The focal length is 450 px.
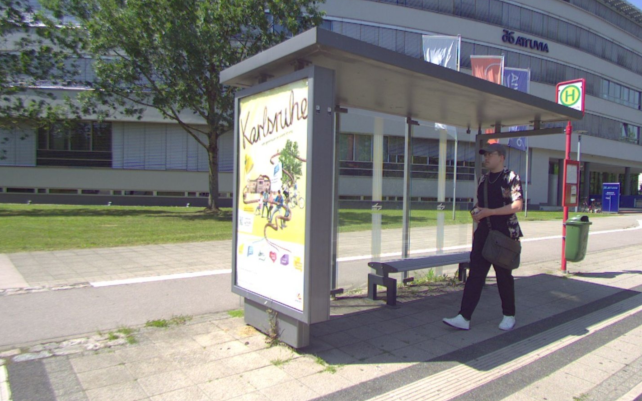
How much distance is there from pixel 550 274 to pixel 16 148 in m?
29.2

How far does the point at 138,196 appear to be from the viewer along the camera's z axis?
26870mm

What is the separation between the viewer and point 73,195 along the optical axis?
87.6ft

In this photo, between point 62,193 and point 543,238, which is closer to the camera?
point 543,238

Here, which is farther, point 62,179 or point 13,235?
point 62,179

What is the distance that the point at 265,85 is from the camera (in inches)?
154

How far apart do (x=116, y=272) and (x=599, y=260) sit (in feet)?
27.7

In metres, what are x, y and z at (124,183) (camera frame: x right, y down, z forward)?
(-11.34, -0.96, 26.77)

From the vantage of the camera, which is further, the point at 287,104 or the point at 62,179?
the point at 62,179

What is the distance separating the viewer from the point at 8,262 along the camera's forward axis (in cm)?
686

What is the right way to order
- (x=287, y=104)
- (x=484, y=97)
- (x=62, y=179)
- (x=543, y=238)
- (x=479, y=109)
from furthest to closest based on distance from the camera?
1. (x=62, y=179)
2. (x=543, y=238)
3. (x=479, y=109)
4. (x=484, y=97)
5. (x=287, y=104)

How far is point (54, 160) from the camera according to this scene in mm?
26803

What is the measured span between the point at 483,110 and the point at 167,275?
4690 mm

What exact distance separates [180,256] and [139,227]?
435cm

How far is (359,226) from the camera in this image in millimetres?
13440

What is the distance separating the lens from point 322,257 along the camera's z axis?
8.15 m

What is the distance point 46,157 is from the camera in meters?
26.8

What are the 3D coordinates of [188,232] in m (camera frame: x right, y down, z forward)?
(-3.08, 0.73, 10.66)

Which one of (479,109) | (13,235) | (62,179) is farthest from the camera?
(62,179)

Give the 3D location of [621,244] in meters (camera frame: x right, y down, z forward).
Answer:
(7.72, 1.08, 11.05)

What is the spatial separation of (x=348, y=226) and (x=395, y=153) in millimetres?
16868

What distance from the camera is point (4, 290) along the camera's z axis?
5.22 meters

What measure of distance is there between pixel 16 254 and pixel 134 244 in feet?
6.34
